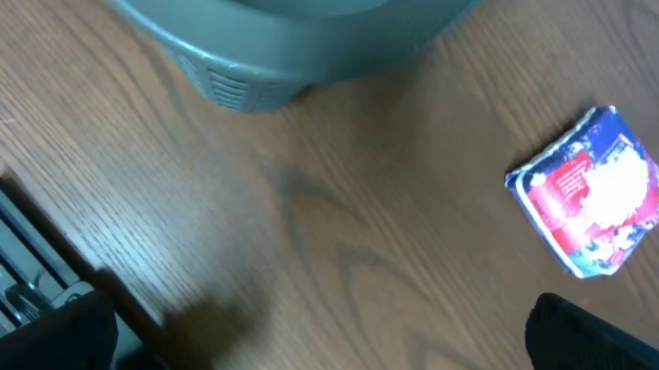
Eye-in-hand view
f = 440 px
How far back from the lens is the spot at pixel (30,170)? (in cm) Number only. 35.0
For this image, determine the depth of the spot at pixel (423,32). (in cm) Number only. 14.8
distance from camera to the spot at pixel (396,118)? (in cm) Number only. 43.3
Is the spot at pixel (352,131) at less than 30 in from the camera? Yes
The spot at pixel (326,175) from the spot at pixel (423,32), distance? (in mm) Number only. 269
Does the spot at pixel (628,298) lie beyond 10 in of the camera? Yes
